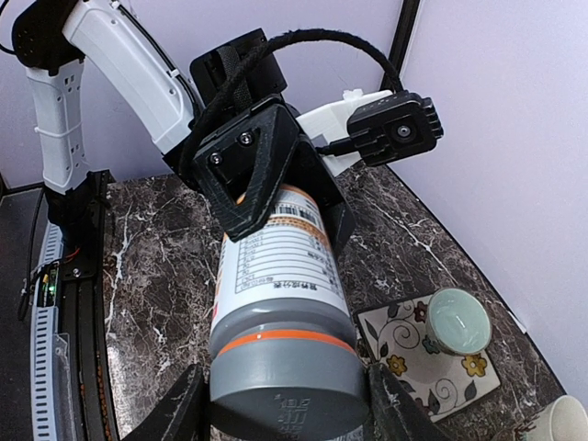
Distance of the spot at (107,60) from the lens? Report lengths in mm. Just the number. 238
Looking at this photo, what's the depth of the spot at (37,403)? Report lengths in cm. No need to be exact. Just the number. 28
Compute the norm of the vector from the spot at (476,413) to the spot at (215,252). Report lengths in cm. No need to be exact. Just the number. 51
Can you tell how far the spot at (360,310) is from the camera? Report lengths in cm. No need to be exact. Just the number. 47
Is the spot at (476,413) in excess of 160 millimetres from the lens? Yes.
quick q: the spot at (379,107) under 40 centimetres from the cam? Yes.
